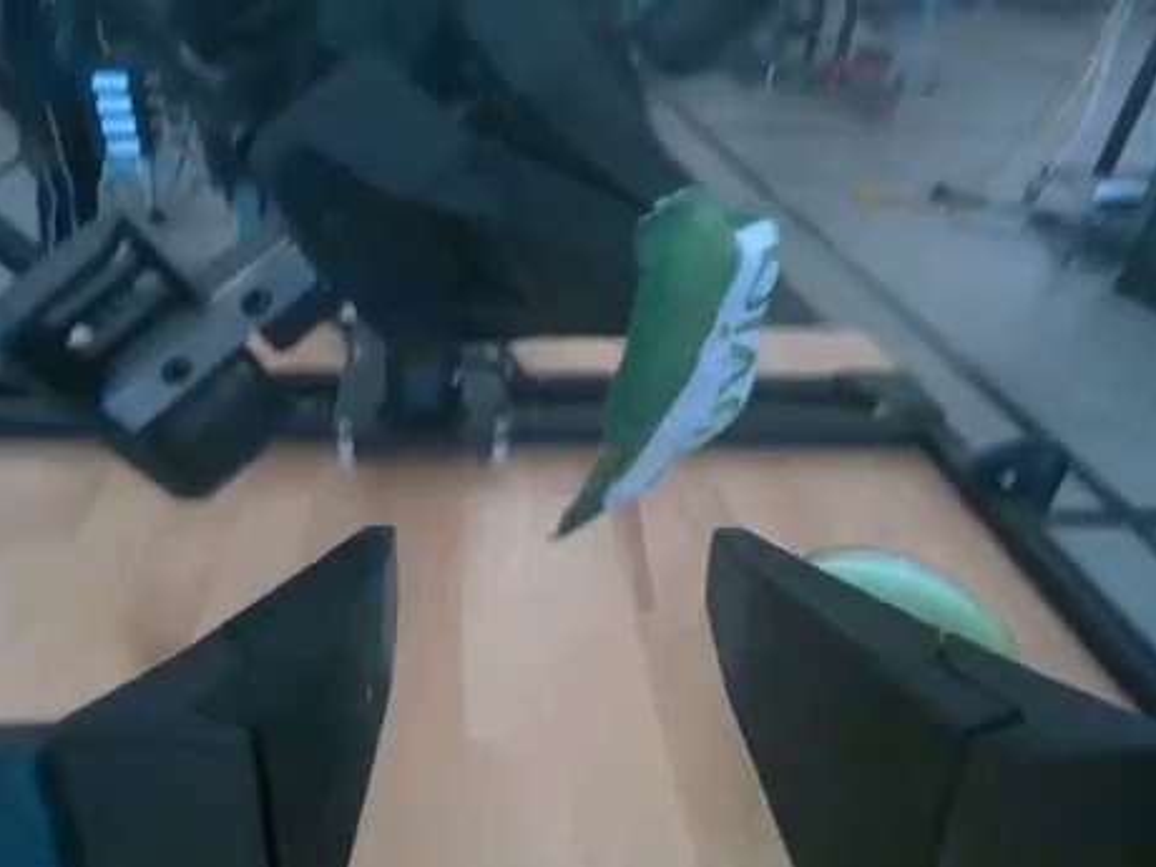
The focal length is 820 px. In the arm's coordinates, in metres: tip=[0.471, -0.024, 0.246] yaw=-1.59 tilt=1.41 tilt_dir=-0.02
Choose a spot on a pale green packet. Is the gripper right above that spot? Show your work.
Pale green packet: at (704, 242)
Going straight down, the gripper lands: below the image
Offset right in the image ≈ 0.018 m
Offset up in the image ≈ 0.020 m
Image right, in the arm's axes = (cos(yaw), sin(yaw)) = (cos(-1.59), sin(-1.59)) = (-0.019, -1.000)
Image up, in the arm's axes = (-sin(yaw), cos(yaw)) = (1.000, -0.019)
Move = offset right × image right + offset up × image up = 0.018 × (-0.019, -1.000) + 0.020 × (1.000, -0.019) = (0.020, -0.018) m
New position = tip + move = (0.471, -0.024) + (0.020, -0.018) = (0.491, -0.042) m
Length of the move = √(0.020² + (-0.018)²) = 0.027 m
Lined up (within 0.02 m)? 0.027 ≥ 0.02, so no
